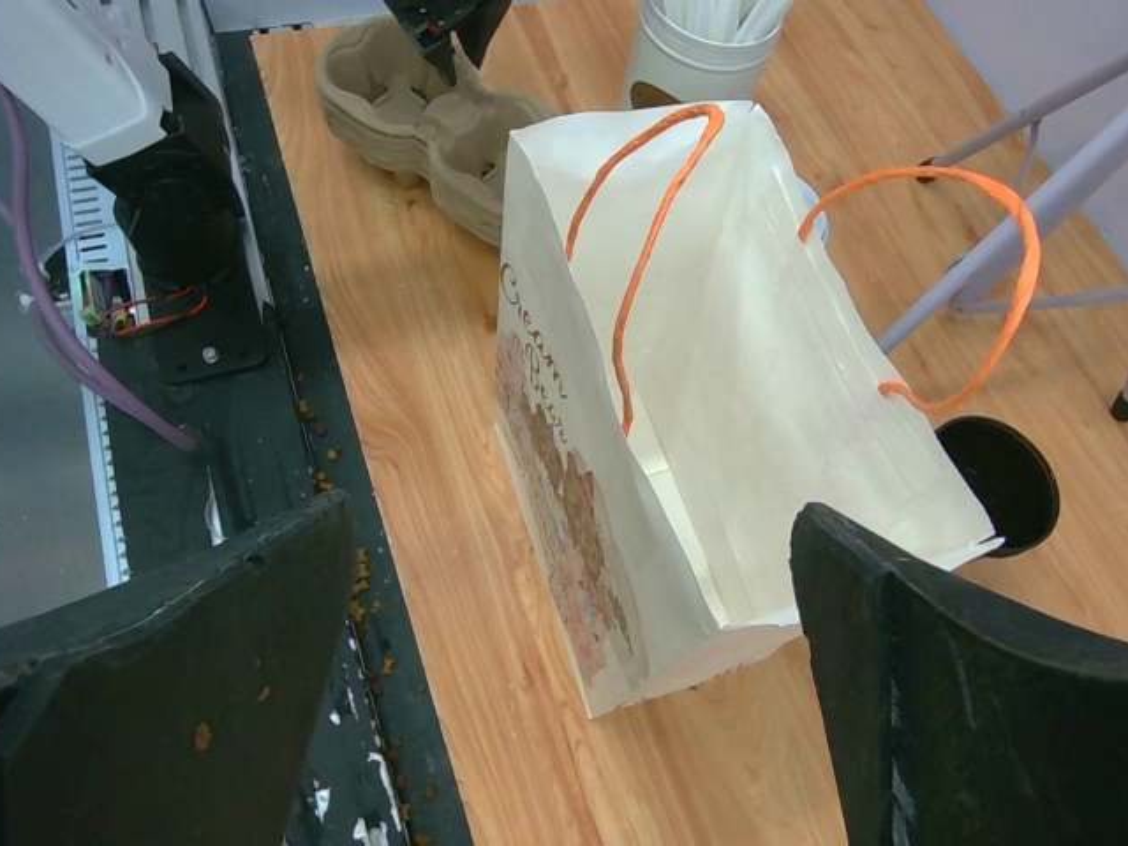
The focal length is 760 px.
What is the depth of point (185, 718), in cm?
8.9
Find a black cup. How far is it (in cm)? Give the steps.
Location: (1001, 466)
Opposite edges: (979, 417), (1034, 545)
Apparent span = sqrt((1034 - 979)**2 + (545 - 417)**2) = 139 px
Real span ~ 8.4 cm
Depth = focal length * real span / apparent span = 760 * 8.4 / 139 = 45.9 cm
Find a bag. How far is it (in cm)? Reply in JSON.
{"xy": [716, 409], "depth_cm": 44.7}
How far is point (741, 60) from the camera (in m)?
0.54
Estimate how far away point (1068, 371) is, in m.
0.64
